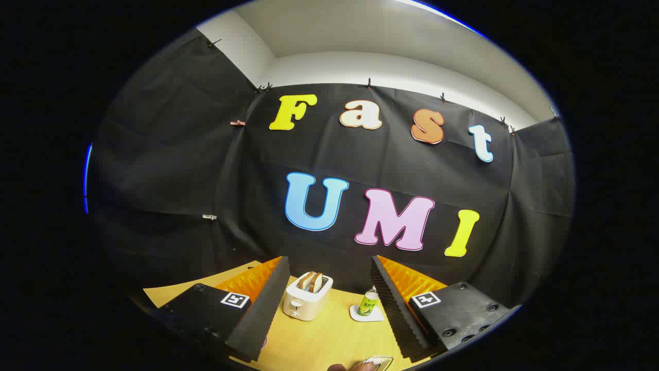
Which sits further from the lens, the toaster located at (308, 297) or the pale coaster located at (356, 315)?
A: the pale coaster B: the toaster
A: the pale coaster
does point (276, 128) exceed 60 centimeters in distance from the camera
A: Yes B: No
A: Yes
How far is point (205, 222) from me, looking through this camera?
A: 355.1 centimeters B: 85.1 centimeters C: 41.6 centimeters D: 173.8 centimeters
B: 85.1 centimeters
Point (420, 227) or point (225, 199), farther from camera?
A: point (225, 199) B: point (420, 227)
A: point (225, 199)
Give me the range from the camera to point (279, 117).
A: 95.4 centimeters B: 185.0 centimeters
A: 95.4 centimeters
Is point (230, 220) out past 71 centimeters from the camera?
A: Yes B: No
A: Yes
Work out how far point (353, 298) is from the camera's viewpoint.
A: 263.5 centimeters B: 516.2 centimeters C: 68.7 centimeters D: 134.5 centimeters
C: 68.7 centimeters
